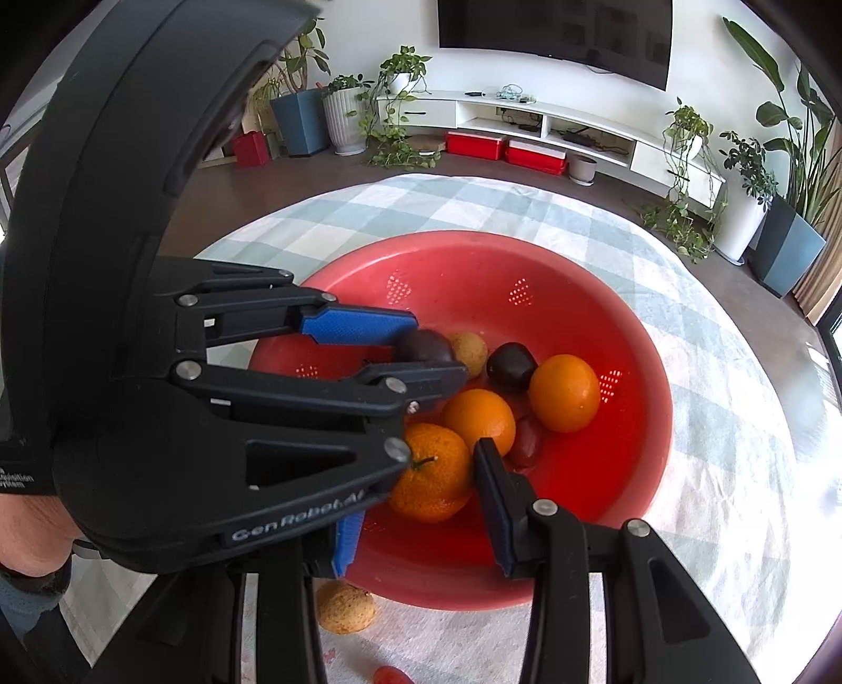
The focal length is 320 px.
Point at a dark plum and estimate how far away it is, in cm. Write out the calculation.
Location: (424, 346)
Edges: (392, 344), (451, 347)
Span in pixels = √((451 - 392)² + (347 - 344)²) = 59 px
Actual span ≈ 2.7 cm
Depth = focal length · actual span / span in pixels = 320 · 2.7 / 59 = 14.6 cm
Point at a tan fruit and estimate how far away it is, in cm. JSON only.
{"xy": [345, 609], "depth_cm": 10.1}
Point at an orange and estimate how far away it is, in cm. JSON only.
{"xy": [433, 472], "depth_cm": 10.6}
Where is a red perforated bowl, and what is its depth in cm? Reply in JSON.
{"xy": [642, 474], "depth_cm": 9.8}
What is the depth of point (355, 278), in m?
0.177
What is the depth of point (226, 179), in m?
1.968
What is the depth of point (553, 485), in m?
0.138
